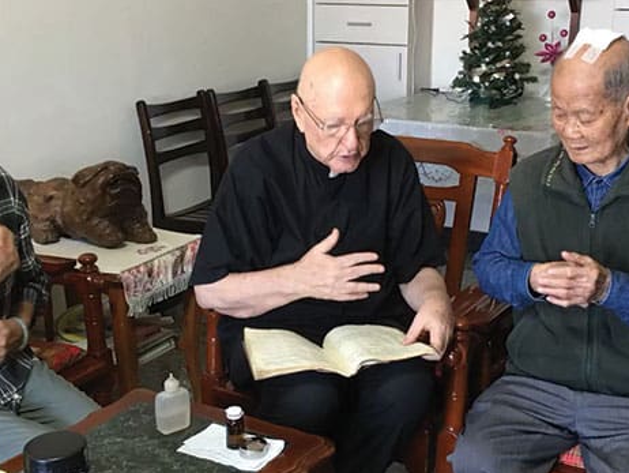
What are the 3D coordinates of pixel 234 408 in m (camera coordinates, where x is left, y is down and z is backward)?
(0.13, 0.29, -1.54)

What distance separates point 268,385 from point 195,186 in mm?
2078

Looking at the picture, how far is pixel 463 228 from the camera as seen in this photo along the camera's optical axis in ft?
7.29

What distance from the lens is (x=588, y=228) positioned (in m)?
1.72

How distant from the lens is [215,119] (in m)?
3.63

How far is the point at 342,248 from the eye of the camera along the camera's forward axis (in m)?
1.85

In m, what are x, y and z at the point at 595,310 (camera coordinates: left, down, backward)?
(-0.53, 0.14, -1.71)

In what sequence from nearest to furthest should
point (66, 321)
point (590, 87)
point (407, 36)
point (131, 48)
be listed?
1. point (590, 87)
2. point (66, 321)
3. point (131, 48)
4. point (407, 36)

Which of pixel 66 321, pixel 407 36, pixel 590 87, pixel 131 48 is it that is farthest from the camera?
pixel 407 36

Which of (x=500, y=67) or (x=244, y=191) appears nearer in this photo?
(x=244, y=191)

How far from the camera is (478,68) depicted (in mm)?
3920

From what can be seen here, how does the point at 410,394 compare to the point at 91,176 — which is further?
the point at 91,176

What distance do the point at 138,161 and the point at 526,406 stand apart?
6.90ft

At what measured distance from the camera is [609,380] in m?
1.72

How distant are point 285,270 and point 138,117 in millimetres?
1785

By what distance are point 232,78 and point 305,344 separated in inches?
89.7

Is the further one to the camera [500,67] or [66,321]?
[500,67]

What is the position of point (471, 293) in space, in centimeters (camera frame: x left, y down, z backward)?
(-35, 13, -203)

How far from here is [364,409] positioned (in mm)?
1805

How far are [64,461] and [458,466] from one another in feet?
2.57

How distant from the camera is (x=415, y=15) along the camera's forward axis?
422 cm

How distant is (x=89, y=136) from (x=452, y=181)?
1.37 meters

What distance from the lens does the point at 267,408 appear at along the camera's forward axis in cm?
178
